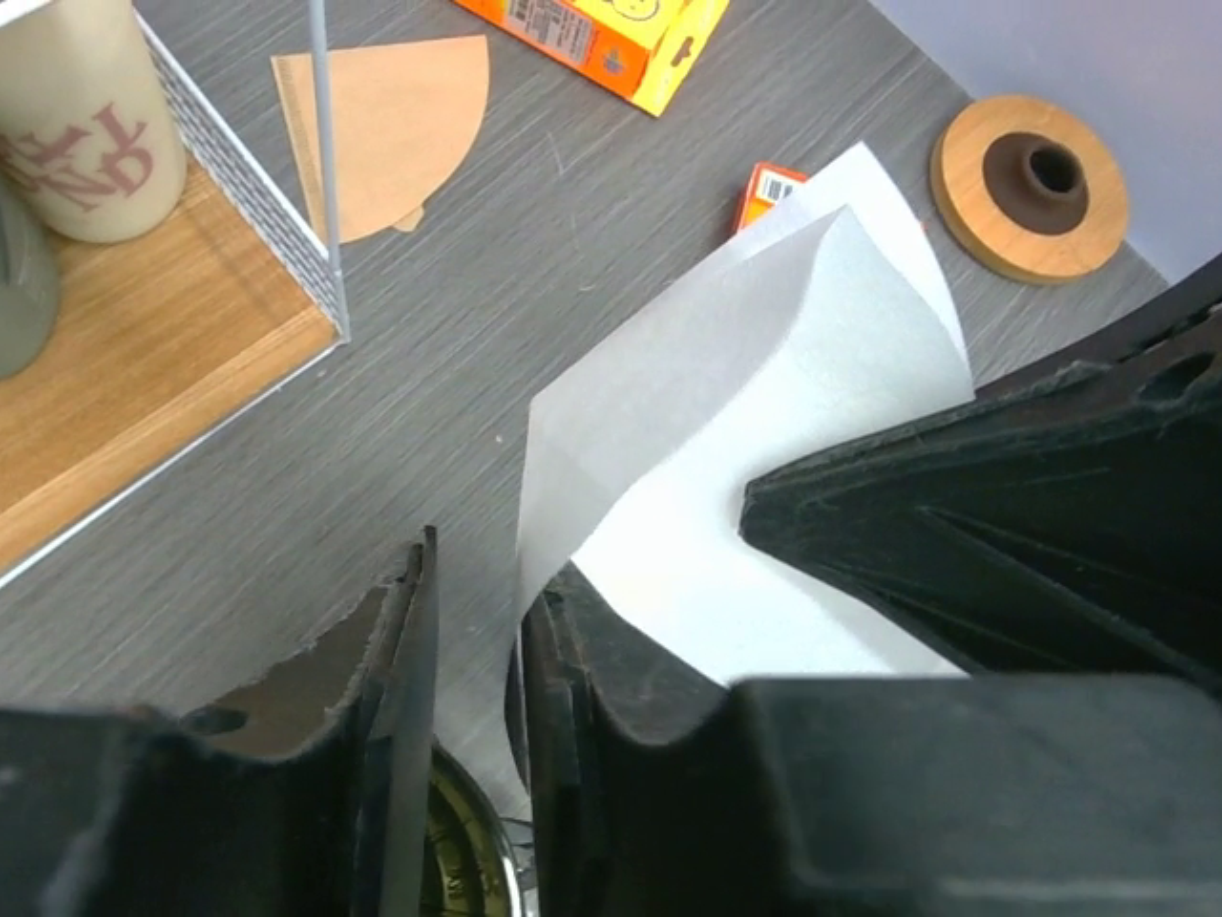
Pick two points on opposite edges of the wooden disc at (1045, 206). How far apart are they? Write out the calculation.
Real size ≈ 11.8 cm
Edge pixels: (957, 117), (1102, 263)
Size in pixels = √((1102 − 957)² + (263 − 117)²) = 206 px
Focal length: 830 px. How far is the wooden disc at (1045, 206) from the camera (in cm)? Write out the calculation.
Depth = focal length × real size ÷ size in pixels = 830 × 11.8 ÷ 206 = 47.5 cm
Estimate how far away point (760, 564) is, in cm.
17.2
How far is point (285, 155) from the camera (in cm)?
42.6
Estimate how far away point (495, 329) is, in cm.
41.9
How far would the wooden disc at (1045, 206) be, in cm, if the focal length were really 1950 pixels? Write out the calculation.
Depth = focal length × real size ÷ size in pixels = 1950 × 11.8 ÷ 206 = 111.7 cm
